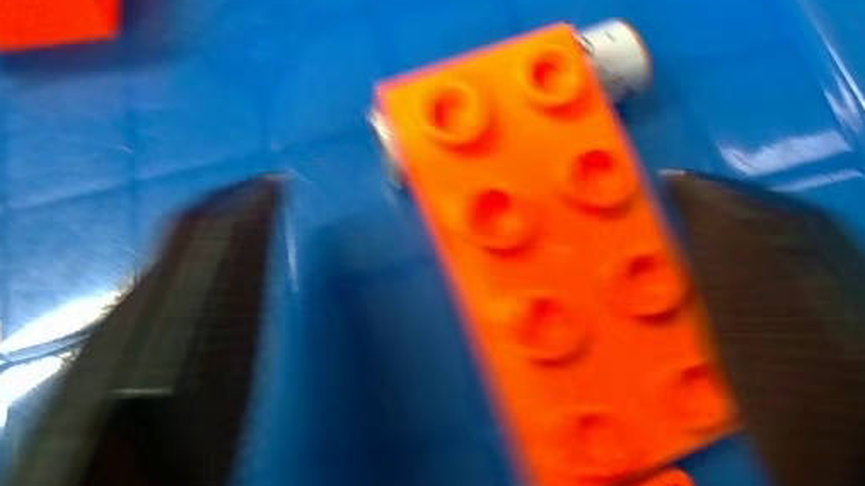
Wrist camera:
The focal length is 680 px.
Prompt: Would a 2 inches slot accommodate the orange brick widthwise?
Response: yes

Prompt: how long the orange brick is?
Response: 2.4 inches

